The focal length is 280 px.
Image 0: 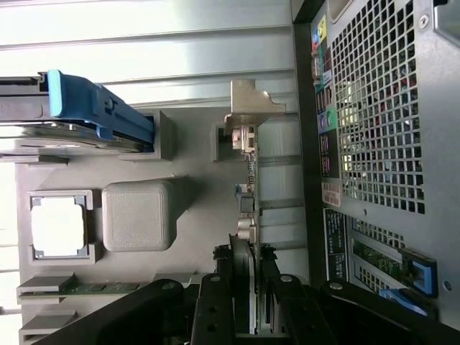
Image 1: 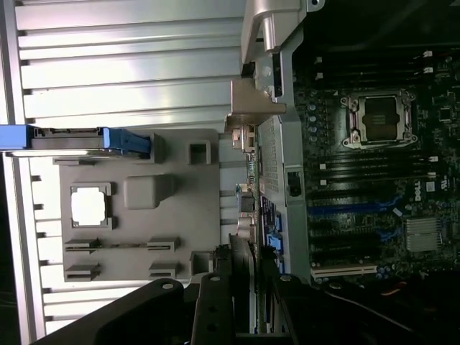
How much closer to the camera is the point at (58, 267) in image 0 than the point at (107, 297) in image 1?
147 mm
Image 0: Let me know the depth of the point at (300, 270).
Around 261 mm
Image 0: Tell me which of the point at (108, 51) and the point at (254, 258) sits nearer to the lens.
The point at (254, 258)
